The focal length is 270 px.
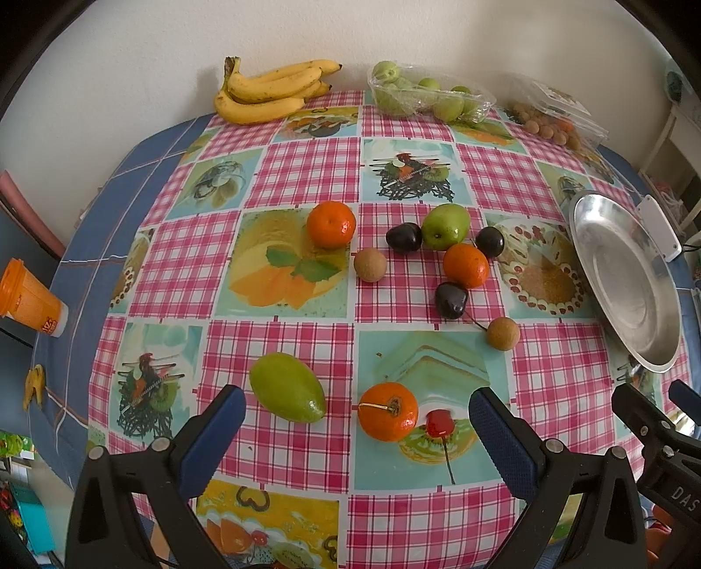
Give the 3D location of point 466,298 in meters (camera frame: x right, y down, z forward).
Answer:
(0.083, -0.008, 0.189)

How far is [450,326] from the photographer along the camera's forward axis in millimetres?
198

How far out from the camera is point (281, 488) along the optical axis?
15.4 cm

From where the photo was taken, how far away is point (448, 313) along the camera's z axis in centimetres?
18.9

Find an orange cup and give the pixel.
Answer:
(31, 300)

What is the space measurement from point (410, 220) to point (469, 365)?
140 millimetres

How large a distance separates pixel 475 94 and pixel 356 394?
1.526 feet

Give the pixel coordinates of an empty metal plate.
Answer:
(631, 302)

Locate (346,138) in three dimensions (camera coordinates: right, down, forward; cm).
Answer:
(-1.1, -22.2, 30.0)

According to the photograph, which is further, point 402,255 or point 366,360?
point 402,255

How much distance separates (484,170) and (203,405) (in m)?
0.382

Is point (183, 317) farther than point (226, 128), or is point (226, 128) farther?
point (226, 128)

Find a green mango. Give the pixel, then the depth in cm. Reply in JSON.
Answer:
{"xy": [287, 388], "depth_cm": 15.3}

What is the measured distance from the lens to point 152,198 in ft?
0.964

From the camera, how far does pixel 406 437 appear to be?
16.7 cm

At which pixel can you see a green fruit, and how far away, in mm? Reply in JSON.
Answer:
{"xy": [446, 226], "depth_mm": 195}

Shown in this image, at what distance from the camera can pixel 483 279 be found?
0.189 meters

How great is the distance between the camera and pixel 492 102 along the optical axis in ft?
0.870

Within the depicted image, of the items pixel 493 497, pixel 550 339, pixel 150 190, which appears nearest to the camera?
pixel 493 497

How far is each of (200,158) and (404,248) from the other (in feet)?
1.134

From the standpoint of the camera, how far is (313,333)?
0.201m
